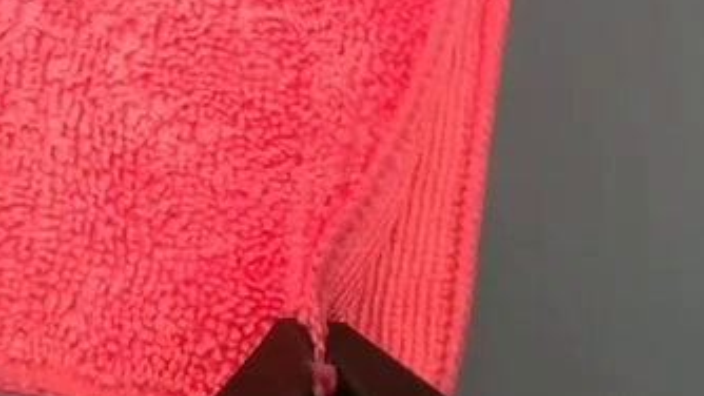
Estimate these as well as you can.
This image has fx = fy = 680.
The camera sees the towel near (57, 106) at a depth of 5.2 inches.
The distance from the camera to pixel (681, 392) is 6.7 inches.
From the look of it, pixel (669, 180) is 7.5 inches from the camera.
